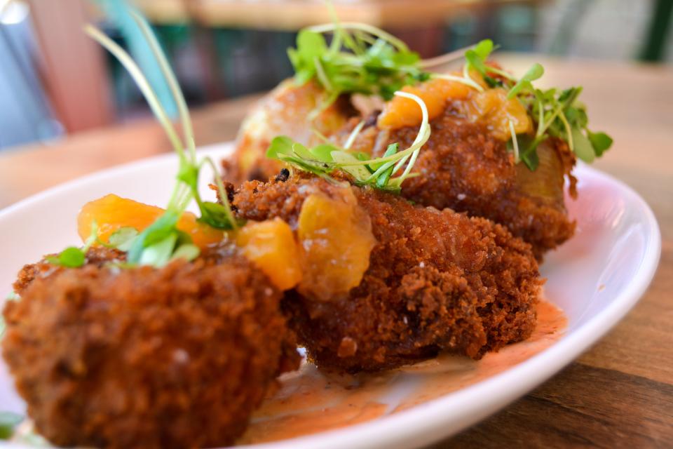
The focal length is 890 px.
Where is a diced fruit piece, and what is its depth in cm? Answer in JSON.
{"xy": [137, 219], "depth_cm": 17.4}
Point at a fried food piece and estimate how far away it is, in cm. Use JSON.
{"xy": [407, 280], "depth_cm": 17.2}
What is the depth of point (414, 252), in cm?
17.7
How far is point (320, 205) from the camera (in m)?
0.163
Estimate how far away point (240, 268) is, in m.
0.155
